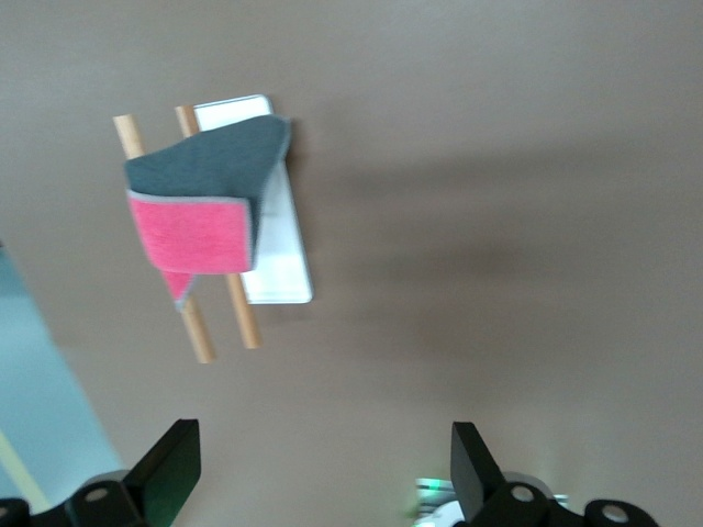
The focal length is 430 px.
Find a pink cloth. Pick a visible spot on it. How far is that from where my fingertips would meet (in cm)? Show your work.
Where the fingertips would meet: pixel (328, 429), depth ≈ 16.4 cm
Pink cloth: pixel (191, 236), depth ≈ 36.6 cm
Ahead = object depth - fingertip depth = 36.6 - 16.4 = 20.2 cm
Right of the fingertips ≈ -13.0 cm
Down from the fingertips ≈ -9.0 cm
Distance = √(ahead² + right² + down²) = √(20.2² + (-13.0)² + (-9.0)²) = 25.7 cm
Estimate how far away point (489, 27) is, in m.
0.357
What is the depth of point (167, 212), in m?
0.356
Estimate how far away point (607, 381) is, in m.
0.470
